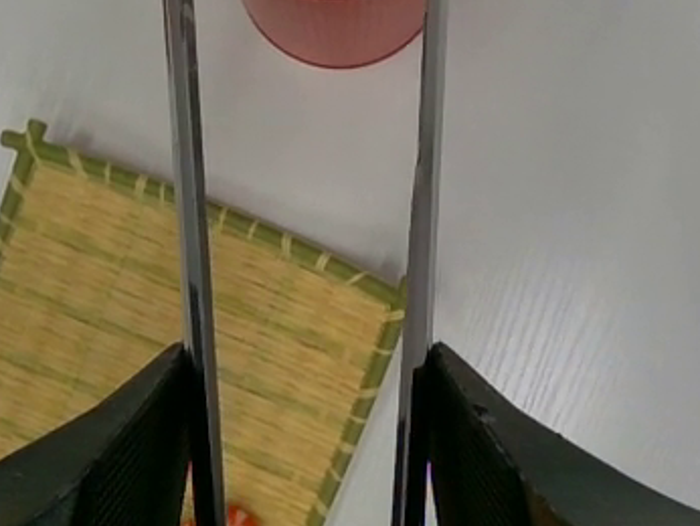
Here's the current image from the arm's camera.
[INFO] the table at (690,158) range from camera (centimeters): 40.3
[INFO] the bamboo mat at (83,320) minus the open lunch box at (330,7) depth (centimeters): 12.0
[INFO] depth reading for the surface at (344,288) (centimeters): 39.1
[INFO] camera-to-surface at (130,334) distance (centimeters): 40.3
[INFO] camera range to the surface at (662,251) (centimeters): 40.5
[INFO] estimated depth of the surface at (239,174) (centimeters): 40.3
